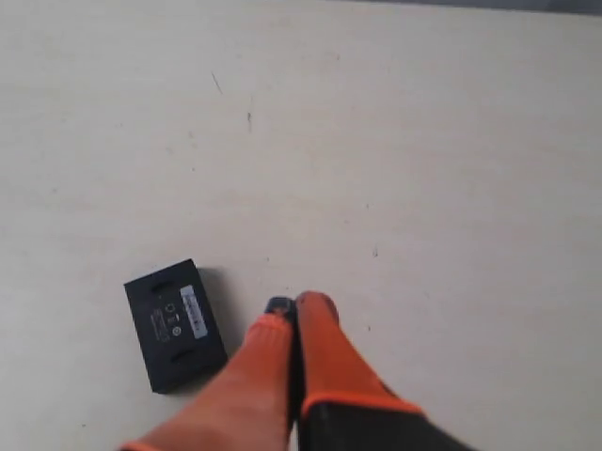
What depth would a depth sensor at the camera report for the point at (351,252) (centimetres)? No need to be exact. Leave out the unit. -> 39
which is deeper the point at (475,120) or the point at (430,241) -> point at (475,120)
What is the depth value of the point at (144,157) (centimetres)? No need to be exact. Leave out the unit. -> 43
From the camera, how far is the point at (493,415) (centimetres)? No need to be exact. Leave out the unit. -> 33
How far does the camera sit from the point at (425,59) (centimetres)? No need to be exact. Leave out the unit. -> 49
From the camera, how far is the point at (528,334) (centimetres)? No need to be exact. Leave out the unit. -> 35
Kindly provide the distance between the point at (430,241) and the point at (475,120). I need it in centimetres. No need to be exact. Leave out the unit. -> 14
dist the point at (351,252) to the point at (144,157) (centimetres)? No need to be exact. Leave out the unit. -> 21
